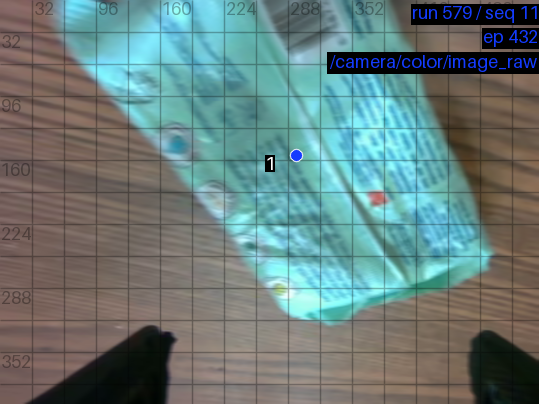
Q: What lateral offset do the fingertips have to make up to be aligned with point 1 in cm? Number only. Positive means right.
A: -0.9
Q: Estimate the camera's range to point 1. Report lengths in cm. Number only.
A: 10.9
